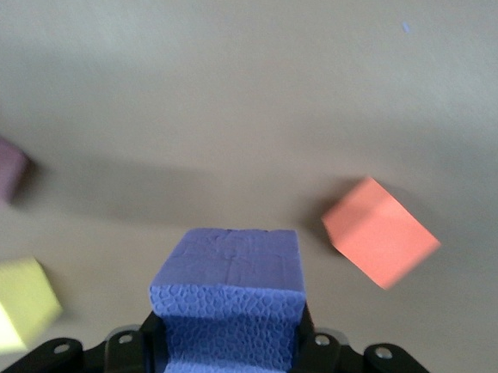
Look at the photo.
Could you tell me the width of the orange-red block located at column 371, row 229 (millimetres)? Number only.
85
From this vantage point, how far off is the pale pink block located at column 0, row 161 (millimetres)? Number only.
296
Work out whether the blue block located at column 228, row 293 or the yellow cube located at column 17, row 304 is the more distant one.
yellow cube
